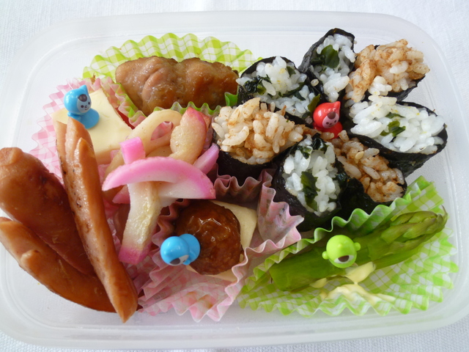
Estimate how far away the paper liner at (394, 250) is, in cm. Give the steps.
Edges: (239, 305), (444, 207)
Real size: about 10.5 cm
Size in the image = sqrt((444 - 239)^2 + (305 - 207)^2) = 227 px
Focal length: about 330 px
Distance = focal length * real size / size in the image = 330 * 10.5 / 227 = 15.3 cm
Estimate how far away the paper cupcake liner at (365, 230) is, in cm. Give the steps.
Edges: (241, 307), (444, 210)
Real size: about 10.4 cm
Size in the image = sqrt((444 - 241)^2 + (307 - 210)^2) = 225 px
Distance = focal length * real size / size in the image = 330 * 10.4 / 225 = 15.3 cm
